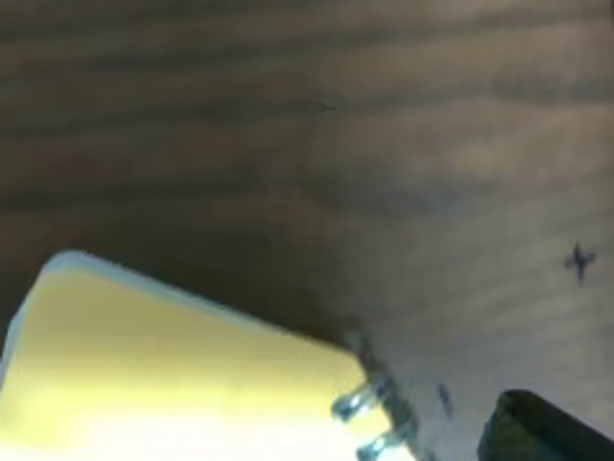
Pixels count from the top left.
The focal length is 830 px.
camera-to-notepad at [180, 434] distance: 0.15 m
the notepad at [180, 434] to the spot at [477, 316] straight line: 0.06 m
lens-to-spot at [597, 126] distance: 0.18 m
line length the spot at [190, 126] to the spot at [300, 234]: 0.03 m
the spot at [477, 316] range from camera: 0.18 m
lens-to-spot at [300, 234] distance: 0.17 m
